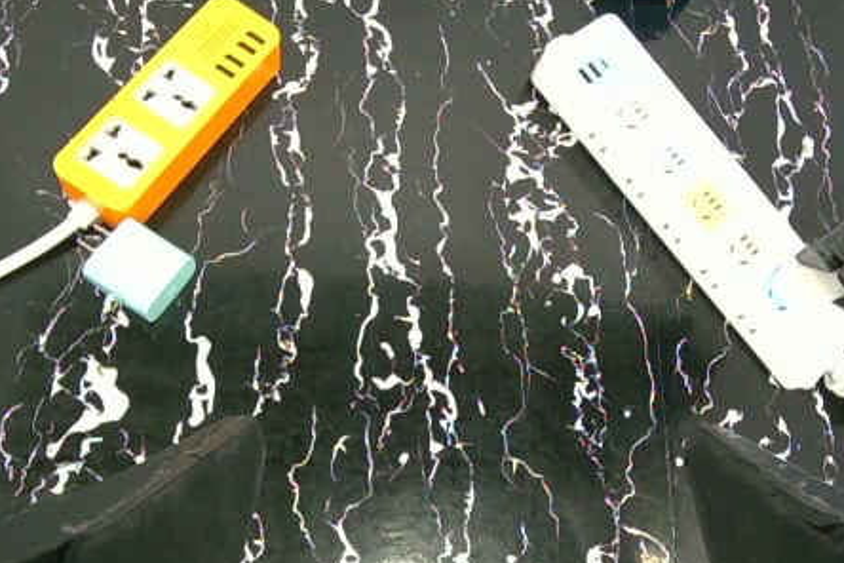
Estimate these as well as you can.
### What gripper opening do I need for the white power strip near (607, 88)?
about 3.0 inches

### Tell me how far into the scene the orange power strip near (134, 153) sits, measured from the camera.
about 16.5 inches

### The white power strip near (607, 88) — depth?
about 20.8 inches

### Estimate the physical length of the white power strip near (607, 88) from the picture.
about 11.9 inches

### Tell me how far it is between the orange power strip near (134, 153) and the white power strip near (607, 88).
about 12.4 inches

